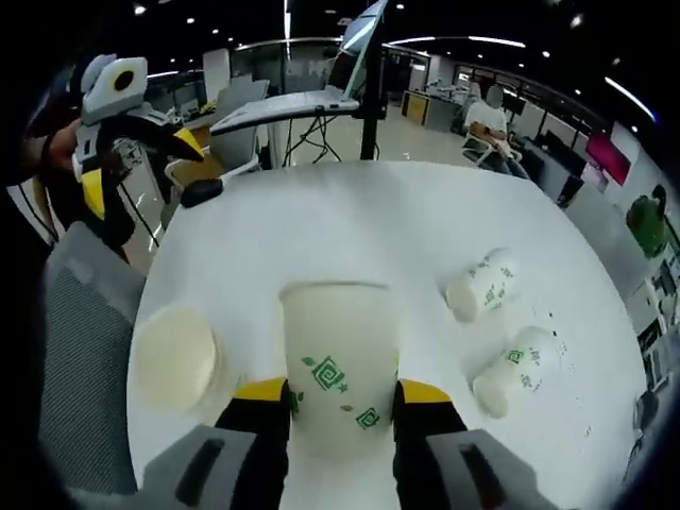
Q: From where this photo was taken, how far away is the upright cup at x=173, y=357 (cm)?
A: 9.6 cm
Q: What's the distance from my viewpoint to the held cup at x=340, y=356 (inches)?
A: 3.2 in
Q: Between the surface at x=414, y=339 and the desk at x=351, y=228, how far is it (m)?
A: 0.183 m
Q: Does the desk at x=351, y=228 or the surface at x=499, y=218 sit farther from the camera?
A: The surface at x=499, y=218
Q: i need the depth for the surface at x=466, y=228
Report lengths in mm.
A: 350 mm
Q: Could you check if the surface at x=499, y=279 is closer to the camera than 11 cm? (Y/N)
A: N
